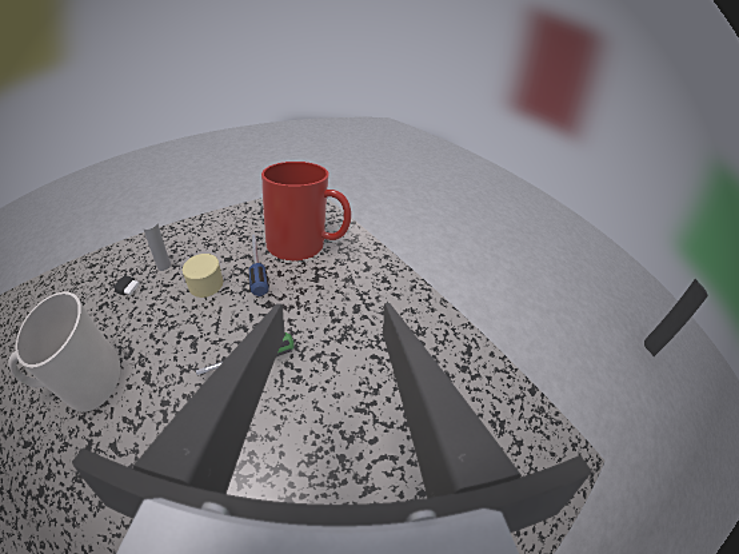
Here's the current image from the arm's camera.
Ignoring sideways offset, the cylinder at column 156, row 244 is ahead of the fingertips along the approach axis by 18.9 cm.
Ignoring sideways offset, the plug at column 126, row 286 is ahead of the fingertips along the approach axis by 16.0 cm.
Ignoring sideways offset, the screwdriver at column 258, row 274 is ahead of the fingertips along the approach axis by 18.7 cm.
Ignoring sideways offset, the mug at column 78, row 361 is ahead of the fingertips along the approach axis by 1.2 cm.
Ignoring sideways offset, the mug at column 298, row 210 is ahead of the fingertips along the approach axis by 21.5 cm.
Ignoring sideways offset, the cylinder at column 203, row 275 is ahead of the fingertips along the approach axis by 16.3 cm.
